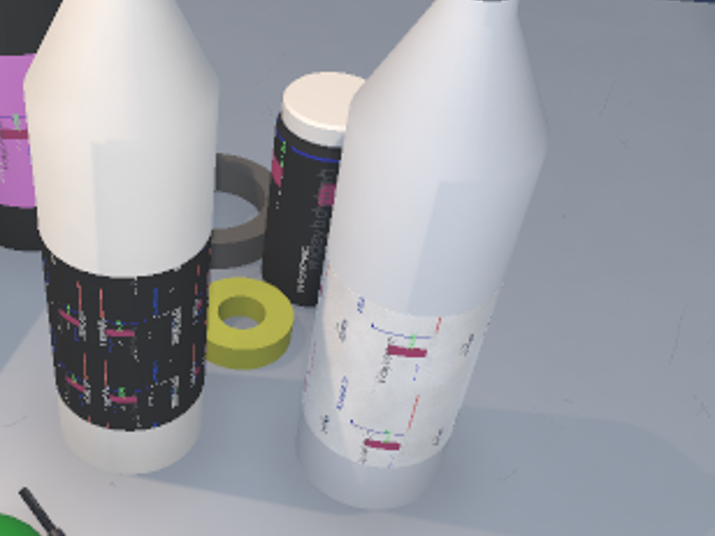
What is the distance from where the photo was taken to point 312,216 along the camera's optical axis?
64.3 centimetres

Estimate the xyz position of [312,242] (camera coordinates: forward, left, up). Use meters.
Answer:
(0.656, 0.030, 0.016)

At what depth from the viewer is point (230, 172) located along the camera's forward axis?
77.3cm

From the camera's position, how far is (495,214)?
448mm

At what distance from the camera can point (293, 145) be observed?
0.619 metres

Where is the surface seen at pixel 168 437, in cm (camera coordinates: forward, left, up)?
(56.1, 10.8, -9.7)

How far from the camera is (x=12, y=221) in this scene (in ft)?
2.252

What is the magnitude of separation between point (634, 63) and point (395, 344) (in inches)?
24.32

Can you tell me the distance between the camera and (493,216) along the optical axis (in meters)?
0.448

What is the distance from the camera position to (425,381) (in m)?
0.510

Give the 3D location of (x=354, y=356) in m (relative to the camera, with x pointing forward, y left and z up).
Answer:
(0.506, 0.002, -0.044)

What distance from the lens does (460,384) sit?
0.531 meters

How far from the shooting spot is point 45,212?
46.3cm
